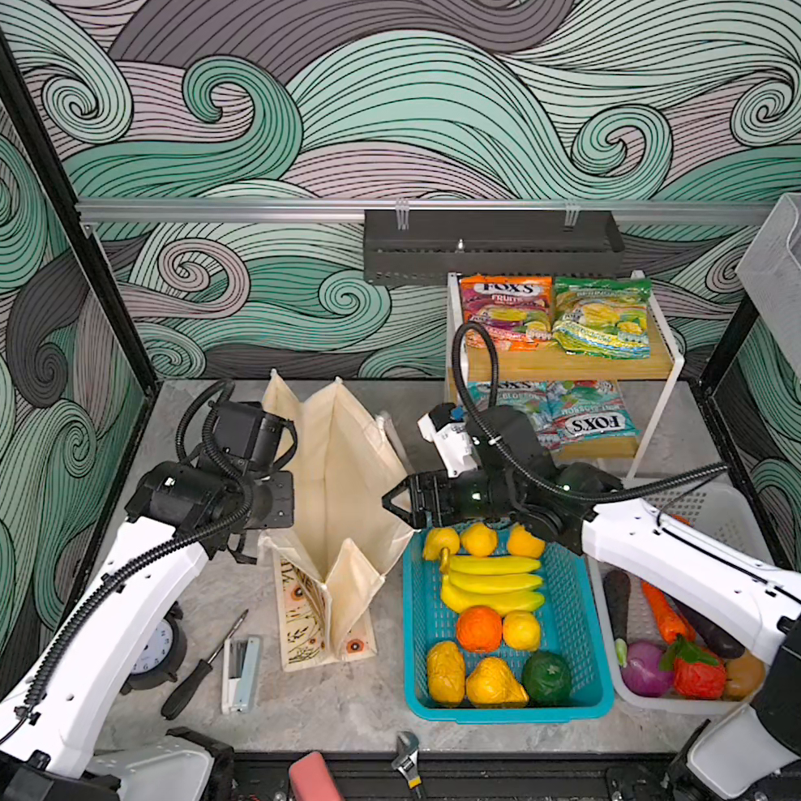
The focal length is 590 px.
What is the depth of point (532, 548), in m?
0.931
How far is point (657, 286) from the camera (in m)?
1.116
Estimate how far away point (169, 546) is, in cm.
46.4
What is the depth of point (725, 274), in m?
1.085
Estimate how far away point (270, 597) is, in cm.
93.3
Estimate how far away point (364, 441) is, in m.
0.839
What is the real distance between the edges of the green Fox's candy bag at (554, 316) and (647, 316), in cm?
12.1
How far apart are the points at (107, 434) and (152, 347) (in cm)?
20.4
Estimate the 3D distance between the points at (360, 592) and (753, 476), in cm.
84.7
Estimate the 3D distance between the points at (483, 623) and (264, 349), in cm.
73.2
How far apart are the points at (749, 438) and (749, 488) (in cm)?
9.9
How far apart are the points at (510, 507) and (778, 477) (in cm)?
73.2
